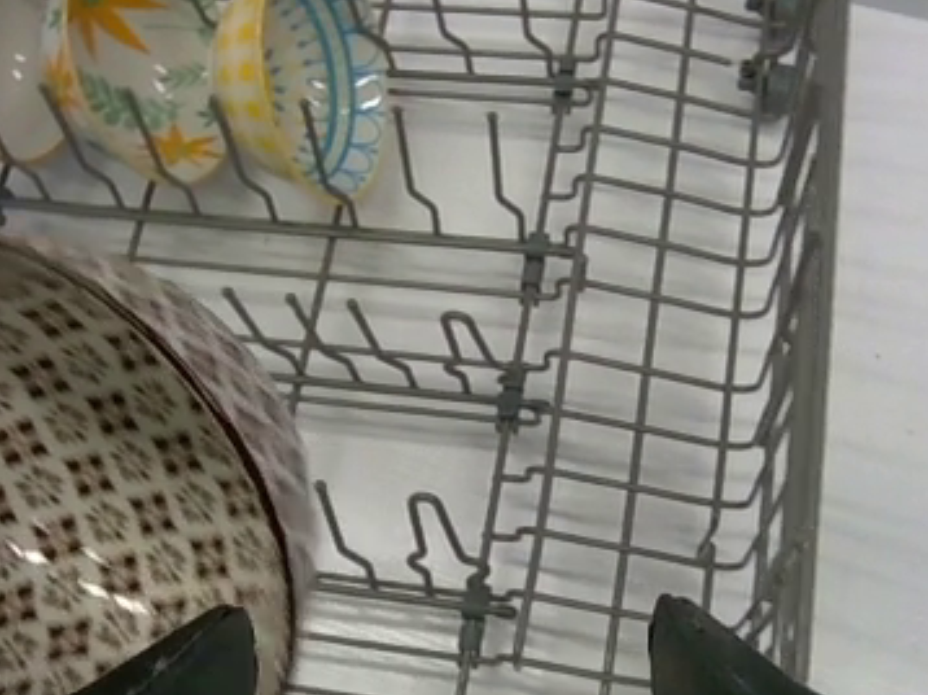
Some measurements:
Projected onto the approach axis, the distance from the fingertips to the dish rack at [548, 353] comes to 28.3 cm.
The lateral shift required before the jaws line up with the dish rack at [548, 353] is 3.5 cm to the right.
